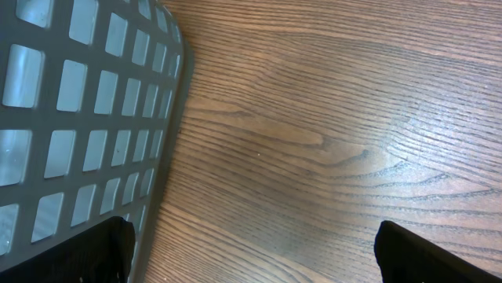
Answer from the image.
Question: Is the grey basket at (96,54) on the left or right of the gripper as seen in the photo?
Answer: left

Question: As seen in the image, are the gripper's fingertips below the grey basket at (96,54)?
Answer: yes

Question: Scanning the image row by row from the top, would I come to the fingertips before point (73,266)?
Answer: yes

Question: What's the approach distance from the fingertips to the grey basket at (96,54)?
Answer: about 2.9 in

